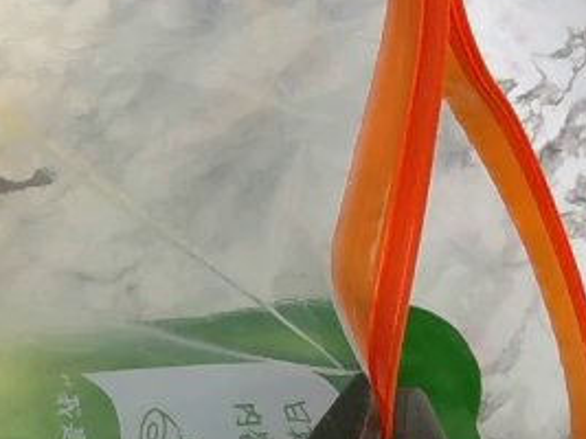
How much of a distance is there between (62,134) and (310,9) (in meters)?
0.14

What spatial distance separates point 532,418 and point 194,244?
0.775ft

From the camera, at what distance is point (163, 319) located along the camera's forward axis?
0.38 meters

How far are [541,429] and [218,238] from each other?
237mm

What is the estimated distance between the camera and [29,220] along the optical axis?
0.36 metres

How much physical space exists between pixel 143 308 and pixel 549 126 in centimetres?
28.6

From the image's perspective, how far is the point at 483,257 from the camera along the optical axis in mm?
485

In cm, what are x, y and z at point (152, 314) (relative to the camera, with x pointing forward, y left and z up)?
(37.7, 5.9, -4.1)

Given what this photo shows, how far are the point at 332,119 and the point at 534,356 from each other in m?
0.19

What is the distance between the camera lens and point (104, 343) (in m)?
0.36

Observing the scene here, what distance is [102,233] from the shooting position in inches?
14.61

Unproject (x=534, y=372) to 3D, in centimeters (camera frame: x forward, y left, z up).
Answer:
(49.8, -14.5, -9.1)

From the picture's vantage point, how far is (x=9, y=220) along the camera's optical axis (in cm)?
35.2

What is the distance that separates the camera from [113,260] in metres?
0.37

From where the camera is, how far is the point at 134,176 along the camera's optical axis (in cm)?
38.1

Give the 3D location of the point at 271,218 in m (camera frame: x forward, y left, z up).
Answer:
(0.413, 0.009, 0.000)

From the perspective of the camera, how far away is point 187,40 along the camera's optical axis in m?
0.40
